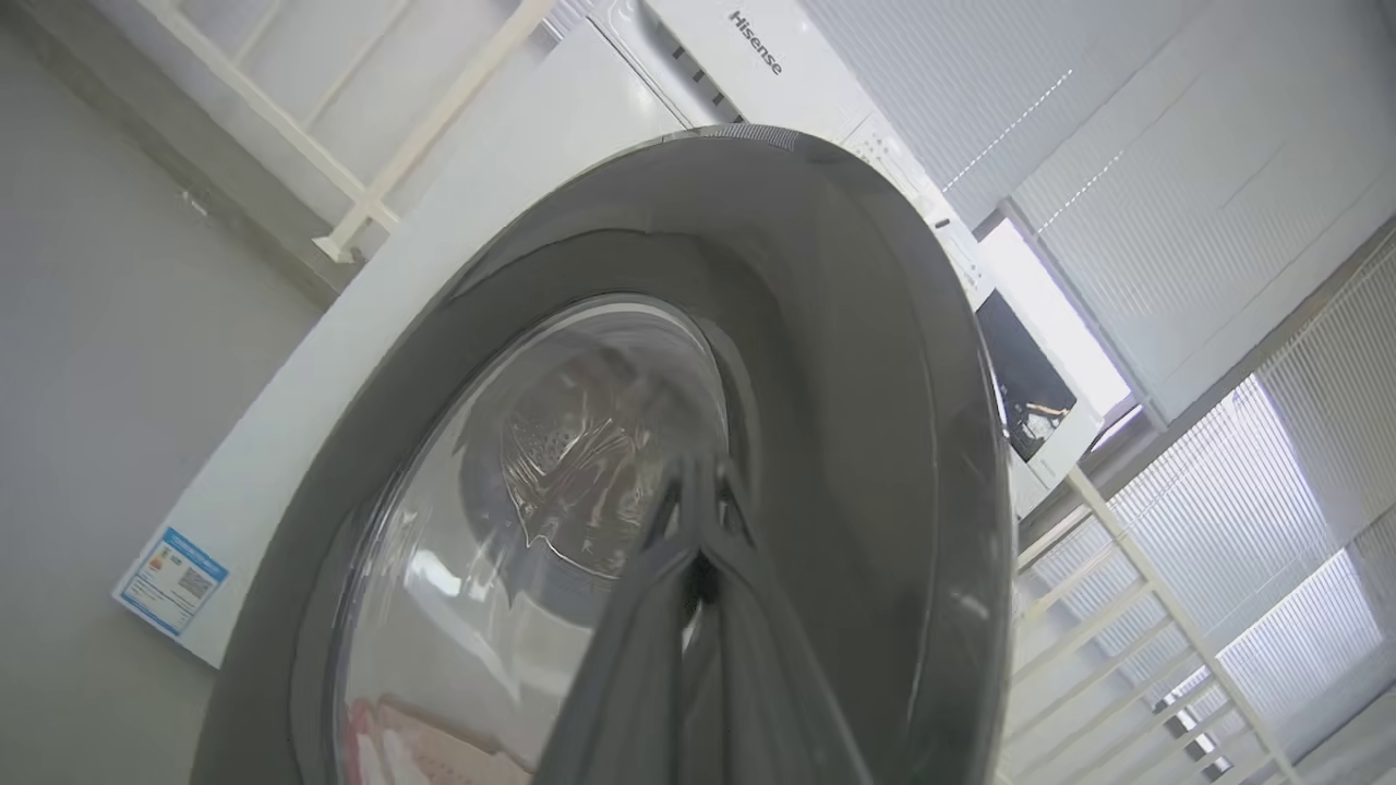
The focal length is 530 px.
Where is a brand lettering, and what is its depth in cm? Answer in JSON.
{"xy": [754, 41], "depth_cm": 41.1}
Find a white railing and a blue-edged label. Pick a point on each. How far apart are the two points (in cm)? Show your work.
White railing: pixel (1093, 734), depth ~ 160.2 cm
Blue-edged label: pixel (177, 579), depth ~ 47.3 cm
Offset in the image plane ~ 195.8 cm
Depth offset = 160.2 - 47.3 = 112.9 cm
Total distance = sqrt(offset in the image plane**2 + depth offset**2) = sqrt(195.8**2 + 112.9**2) = 226.0 cm
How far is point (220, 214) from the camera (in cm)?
98.7
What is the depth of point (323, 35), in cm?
101.4
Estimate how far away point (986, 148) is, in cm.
123.8
